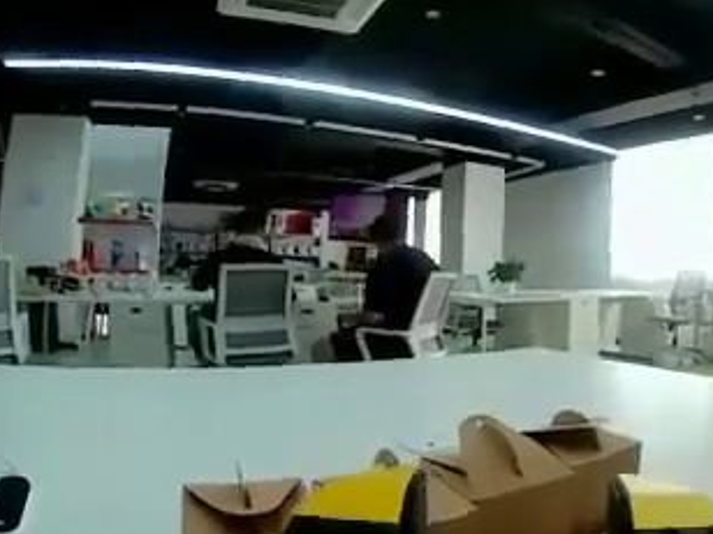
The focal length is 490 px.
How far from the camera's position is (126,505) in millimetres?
433

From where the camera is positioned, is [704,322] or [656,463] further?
[704,322]

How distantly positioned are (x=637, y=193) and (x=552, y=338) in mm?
1922

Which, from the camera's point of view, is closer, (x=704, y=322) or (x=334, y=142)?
(x=704, y=322)

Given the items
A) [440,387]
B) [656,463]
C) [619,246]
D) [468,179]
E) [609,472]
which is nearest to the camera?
[609,472]

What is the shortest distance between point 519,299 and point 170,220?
4272mm

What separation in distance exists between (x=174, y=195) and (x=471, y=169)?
12.167 ft

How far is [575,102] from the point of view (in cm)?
419.8

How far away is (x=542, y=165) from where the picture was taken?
5.454 m

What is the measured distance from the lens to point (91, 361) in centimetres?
389.4

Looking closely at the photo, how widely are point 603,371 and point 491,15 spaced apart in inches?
105.21

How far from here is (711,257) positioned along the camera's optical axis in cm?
379.0

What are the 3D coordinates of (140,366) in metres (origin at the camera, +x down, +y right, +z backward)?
(0.626, -1.453, -2.938)

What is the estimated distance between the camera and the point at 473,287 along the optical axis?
471.0 centimetres

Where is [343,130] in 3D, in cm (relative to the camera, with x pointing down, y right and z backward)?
(-153.8, -19.2, -546.5)

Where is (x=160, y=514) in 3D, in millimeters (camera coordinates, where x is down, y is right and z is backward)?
(241, -216, -424)

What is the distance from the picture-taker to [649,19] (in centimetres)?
254.4

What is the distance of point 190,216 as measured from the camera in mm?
5980

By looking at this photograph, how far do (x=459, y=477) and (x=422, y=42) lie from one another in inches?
140.09

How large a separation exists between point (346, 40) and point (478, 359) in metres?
2.907

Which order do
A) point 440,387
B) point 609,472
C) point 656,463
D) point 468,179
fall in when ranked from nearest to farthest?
point 609,472 < point 656,463 < point 440,387 < point 468,179

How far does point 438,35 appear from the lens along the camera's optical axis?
3.234 meters
